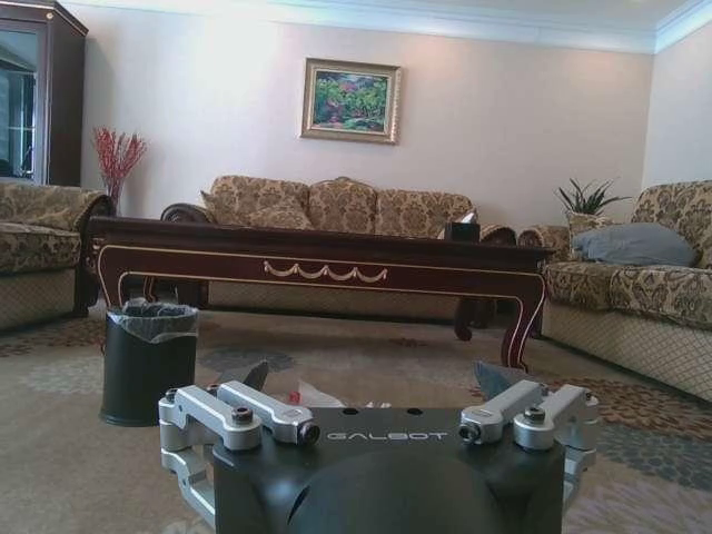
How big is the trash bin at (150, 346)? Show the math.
True span ≈ 33.9 cm
Edge pixels: (145, 426), (153, 302)
Span in pixels = sqrt((153 - 145)^2 + (426 - 302)^2) = 124 px
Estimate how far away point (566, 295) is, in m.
2.14
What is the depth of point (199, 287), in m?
2.74
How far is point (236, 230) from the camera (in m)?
1.56
